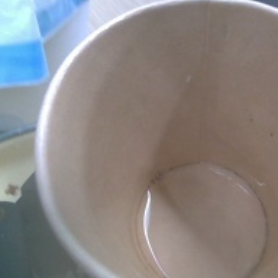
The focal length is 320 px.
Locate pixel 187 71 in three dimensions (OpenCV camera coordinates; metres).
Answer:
(0.018, -0.025, 0.116)

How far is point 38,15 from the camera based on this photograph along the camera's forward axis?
14.2 cm

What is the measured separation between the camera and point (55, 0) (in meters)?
0.158

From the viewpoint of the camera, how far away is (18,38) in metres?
0.145

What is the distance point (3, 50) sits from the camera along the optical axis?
0.486 ft

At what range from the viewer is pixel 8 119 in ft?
0.908

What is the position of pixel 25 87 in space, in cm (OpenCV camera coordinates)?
(-8.4, -3.8, 24.0)

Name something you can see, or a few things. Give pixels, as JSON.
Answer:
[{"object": "paper cup", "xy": [217, 152]}]

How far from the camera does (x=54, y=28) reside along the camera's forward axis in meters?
0.164

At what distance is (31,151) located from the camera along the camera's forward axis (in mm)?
200

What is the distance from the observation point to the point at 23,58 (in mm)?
150
